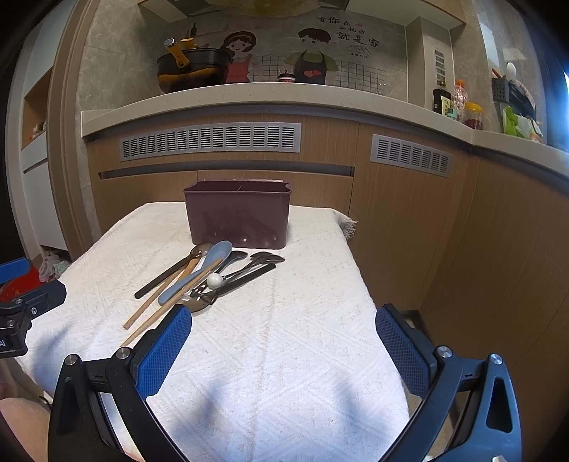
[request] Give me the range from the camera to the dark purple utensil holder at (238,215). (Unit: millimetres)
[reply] 362mm
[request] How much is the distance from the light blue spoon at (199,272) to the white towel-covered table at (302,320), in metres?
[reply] 0.169m
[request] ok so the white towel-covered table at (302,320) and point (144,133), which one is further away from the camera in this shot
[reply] point (144,133)
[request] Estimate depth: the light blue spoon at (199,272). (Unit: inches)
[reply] 12.3in
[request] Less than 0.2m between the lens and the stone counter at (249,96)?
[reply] no
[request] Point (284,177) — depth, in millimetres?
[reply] 579mm
